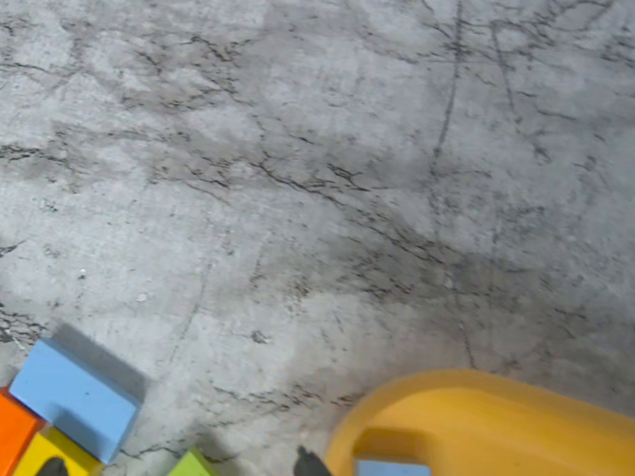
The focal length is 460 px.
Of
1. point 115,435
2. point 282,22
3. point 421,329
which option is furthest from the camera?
point 282,22

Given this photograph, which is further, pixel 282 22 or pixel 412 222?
pixel 282 22

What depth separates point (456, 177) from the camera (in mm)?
271

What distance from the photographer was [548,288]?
0.263 metres

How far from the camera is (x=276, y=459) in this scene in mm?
225

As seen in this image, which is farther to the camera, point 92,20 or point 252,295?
point 92,20

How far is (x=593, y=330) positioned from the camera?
0.857 ft

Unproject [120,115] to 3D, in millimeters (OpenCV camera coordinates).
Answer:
(-117, -69, 255)

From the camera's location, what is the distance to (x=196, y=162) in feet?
0.834

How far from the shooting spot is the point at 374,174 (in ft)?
0.873

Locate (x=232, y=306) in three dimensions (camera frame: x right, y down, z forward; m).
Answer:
(-0.045, 0.033, 0.239)

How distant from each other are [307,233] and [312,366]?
6.4 centimetres

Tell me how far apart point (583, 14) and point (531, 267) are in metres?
0.141

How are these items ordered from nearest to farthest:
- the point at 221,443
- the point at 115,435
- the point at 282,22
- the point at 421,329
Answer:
the point at 115,435 → the point at 221,443 → the point at 421,329 → the point at 282,22

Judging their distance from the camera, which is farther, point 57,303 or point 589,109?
point 589,109

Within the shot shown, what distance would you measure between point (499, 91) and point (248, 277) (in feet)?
0.545

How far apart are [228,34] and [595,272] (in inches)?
8.80

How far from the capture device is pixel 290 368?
23.6 centimetres

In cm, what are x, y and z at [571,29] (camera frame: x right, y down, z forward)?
(13.2, -10.8, 30.2)

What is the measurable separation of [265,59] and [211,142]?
0.193 ft

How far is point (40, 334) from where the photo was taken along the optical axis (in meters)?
0.220

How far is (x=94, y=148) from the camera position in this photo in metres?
0.248

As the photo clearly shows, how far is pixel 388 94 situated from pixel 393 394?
16.5cm
